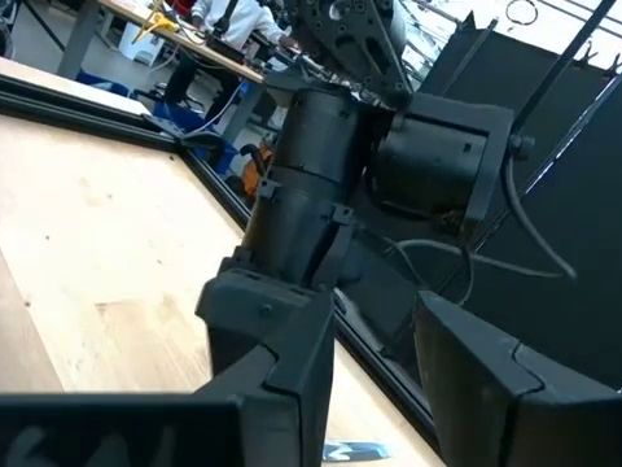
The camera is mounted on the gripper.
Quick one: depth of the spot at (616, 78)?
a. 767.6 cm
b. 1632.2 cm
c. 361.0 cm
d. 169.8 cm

d. 169.8 cm

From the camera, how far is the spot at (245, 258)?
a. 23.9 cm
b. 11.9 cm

a. 23.9 cm

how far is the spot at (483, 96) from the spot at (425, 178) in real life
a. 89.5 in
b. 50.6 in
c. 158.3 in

a. 89.5 in

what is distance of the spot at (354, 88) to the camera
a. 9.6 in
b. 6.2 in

a. 9.6 in

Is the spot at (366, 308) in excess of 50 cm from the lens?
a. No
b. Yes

a. No

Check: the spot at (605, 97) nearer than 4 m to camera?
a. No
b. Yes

b. Yes

